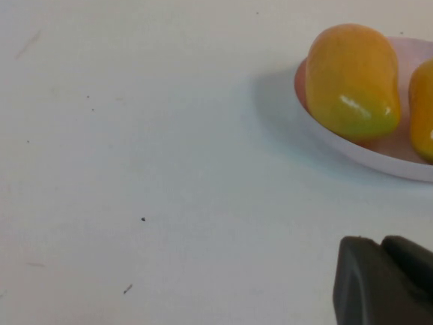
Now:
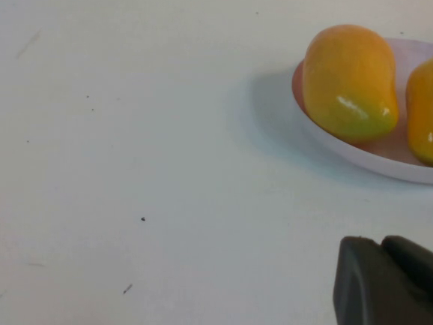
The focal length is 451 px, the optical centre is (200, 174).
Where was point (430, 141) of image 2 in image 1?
[432, 139]
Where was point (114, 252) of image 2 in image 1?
[115, 252]
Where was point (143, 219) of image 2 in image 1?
[143, 219]
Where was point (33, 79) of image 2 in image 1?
[34, 79]
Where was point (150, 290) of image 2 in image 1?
[151, 289]
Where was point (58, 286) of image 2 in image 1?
[58, 286]
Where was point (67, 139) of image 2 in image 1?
[68, 138]
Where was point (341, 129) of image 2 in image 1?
[343, 128]
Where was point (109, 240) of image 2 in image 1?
[110, 240]
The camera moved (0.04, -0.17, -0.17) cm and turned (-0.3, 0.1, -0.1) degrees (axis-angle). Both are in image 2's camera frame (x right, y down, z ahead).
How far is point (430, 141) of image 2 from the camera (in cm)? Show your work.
Match in image 1: (432, 139)
Lens distortion: small
Without the rotation = (432, 139) rotated by (0.3, -0.1, 0.1) degrees = (431, 137)
Parallax in y = 137 − 141 = -4 px, too small to triangulate
Estimated depth ≈ 29.1 cm
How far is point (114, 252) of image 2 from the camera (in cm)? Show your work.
Match in image 1: (115, 252)
Lens distortion: small
Without the rotation = (115, 252) rotated by (0.3, -0.1, 0.1) degrees = (114, 249)
Parallax in y = 249 − 252 = -3 px, too small to triangulate
Estimated depth ≈ 27.1 cm
